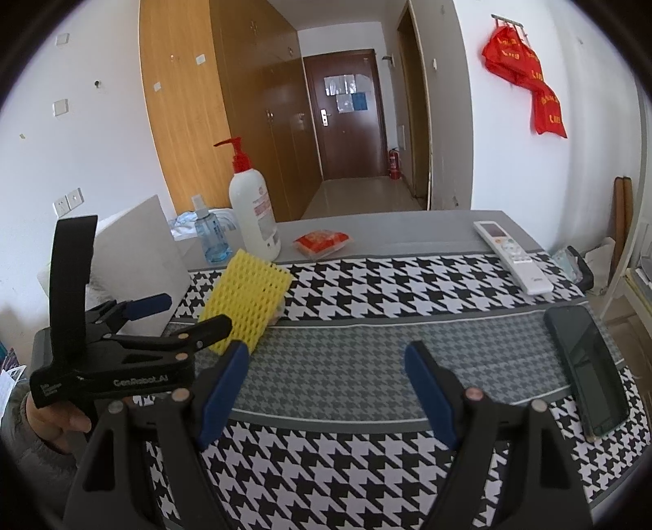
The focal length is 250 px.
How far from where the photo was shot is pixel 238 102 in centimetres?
119.9

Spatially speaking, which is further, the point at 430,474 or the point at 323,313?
the point at 323,313

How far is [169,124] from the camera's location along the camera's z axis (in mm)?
1113

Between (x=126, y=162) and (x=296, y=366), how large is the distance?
1.571 meters

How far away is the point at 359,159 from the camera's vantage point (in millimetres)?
3447

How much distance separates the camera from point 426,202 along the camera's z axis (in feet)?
8.124

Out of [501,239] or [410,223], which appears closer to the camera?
[501,239]

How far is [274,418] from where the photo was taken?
18.2 cm

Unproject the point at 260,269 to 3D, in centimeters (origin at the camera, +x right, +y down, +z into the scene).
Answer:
(-7.1, -0.8, 26.0)

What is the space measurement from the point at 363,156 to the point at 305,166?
3.793ft

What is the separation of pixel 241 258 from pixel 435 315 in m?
0.217

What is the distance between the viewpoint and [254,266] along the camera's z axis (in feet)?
0.854

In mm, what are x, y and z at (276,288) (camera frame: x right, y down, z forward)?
(-52, 11, 258)

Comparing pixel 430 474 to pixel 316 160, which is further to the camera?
pixel 316 160

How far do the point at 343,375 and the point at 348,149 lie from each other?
3759 millimetres

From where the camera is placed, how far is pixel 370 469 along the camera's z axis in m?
0.137

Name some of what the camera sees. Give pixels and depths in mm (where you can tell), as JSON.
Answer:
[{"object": "net", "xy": [246, 301]}, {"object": "white remote", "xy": [513, 256], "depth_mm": 271}, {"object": "black phone", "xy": [587, 367]}, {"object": "mat", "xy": [346, 367], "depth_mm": 215}]

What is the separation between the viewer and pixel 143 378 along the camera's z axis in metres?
0.101
